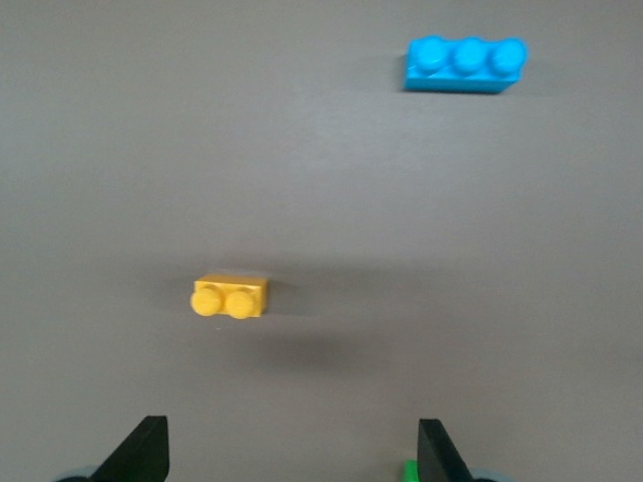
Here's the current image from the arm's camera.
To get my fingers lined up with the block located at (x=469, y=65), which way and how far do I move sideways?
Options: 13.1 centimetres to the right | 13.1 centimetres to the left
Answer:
13.1 centimetres to the right
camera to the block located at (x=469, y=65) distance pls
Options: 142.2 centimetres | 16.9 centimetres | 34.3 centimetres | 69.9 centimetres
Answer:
34.3 centimetres
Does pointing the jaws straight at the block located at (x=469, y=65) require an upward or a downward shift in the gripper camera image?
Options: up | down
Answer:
up
